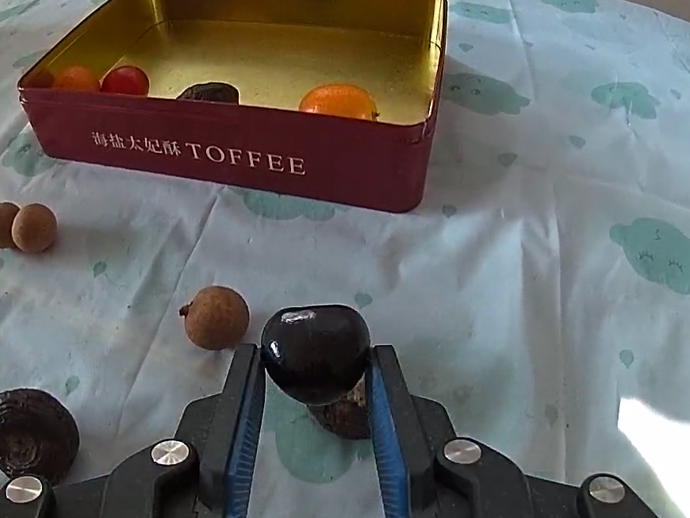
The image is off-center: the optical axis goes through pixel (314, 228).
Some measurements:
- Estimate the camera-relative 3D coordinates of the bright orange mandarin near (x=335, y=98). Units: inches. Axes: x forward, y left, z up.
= (9.5, -0.5, 2.7)
